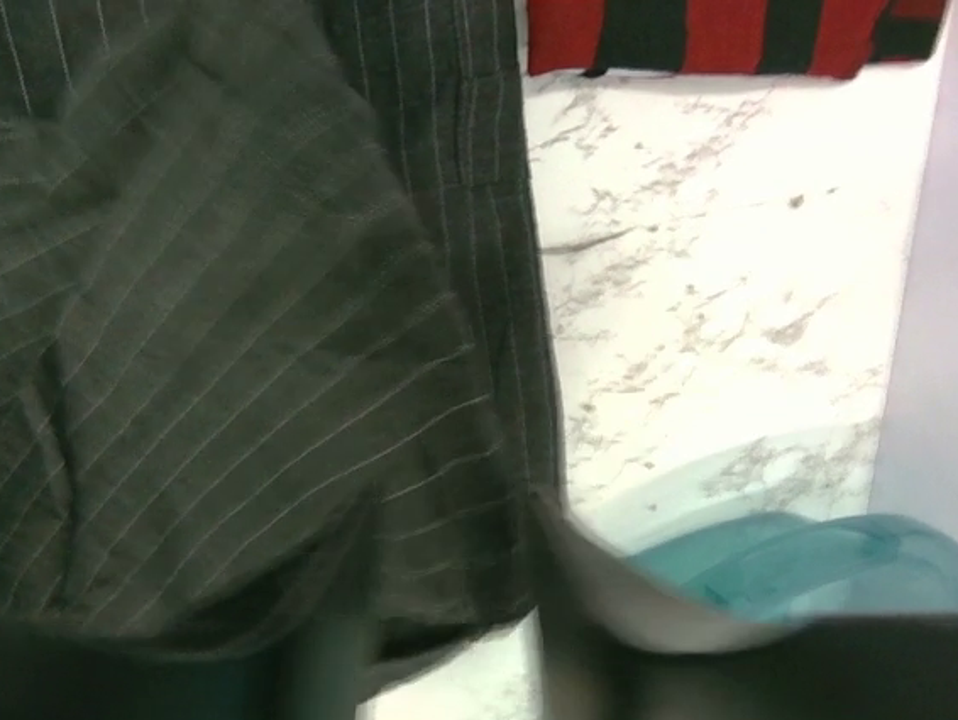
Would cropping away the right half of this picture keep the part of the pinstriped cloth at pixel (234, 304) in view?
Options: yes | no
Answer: yes
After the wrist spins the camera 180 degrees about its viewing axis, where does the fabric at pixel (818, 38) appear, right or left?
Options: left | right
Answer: left
